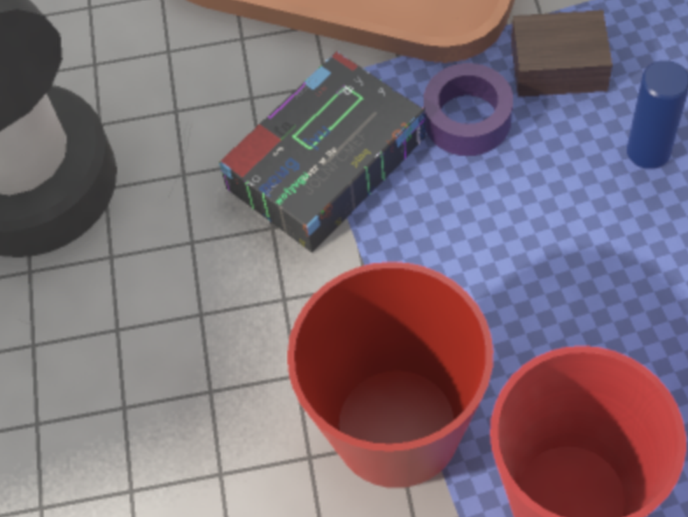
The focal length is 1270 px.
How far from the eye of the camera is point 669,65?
2.037ft

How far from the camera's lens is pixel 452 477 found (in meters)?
0.60

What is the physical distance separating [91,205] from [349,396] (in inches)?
6.67

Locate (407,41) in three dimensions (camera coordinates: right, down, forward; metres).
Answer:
(0.035, -0.121, 0.704)

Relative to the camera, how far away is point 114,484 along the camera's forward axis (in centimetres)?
60.8

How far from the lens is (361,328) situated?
587 mm

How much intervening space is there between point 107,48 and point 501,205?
0.814 ft

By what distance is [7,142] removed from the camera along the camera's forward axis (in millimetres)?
612

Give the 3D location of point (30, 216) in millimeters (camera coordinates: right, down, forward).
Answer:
(-157, -21, 642)

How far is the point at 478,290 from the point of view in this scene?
2.110 feet

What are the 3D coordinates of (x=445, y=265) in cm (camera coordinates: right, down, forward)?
(5.2, 0.4, 65.1)

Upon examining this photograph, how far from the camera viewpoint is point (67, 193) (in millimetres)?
646

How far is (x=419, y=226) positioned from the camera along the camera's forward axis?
2.175 ft

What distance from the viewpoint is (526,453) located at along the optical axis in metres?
0.58
